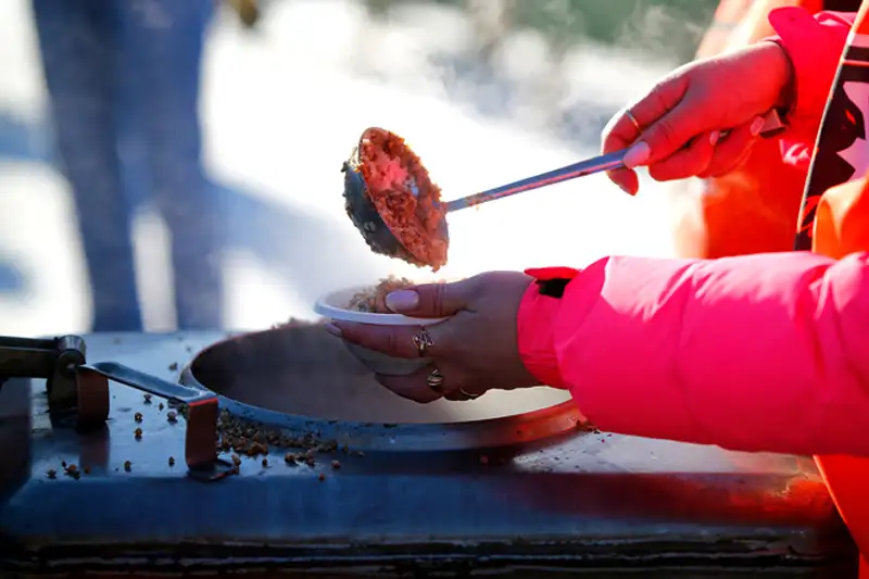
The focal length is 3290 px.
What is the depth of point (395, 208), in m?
2.433
